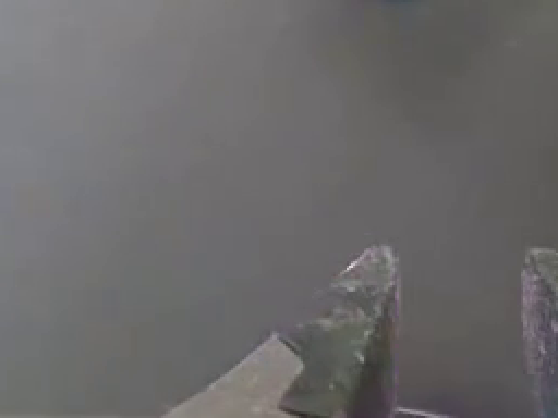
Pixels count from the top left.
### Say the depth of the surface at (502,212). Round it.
It's about 40 cm away.

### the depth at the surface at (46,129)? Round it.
Estimated at 39 cm.

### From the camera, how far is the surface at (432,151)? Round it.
Close to 40 cm.

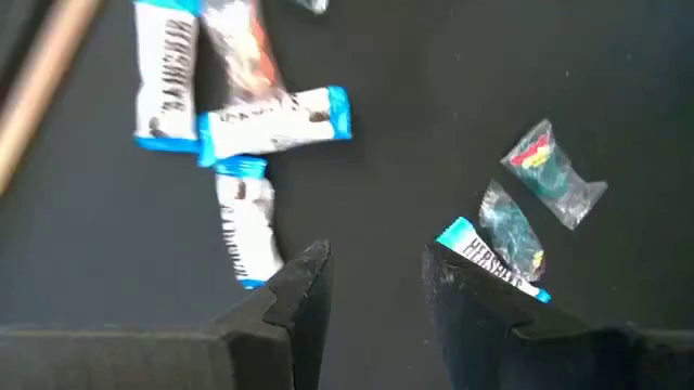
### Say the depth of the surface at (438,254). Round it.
It's about 9 cm away.

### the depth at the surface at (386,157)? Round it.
Estimated at 23 cm.

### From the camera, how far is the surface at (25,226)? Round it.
Close to 22 cm.

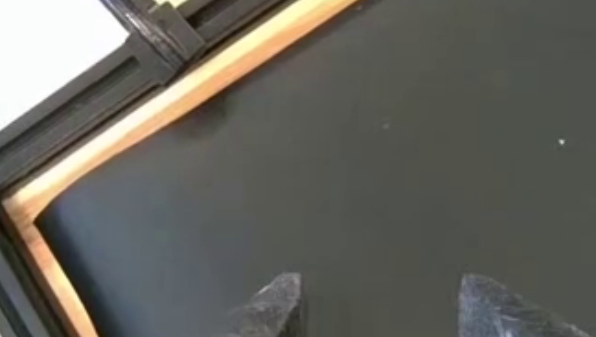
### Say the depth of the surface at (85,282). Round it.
It's about 27 cm away.

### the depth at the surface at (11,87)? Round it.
Estimated at 27 cm.

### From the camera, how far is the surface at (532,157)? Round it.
Close to 24 cm.

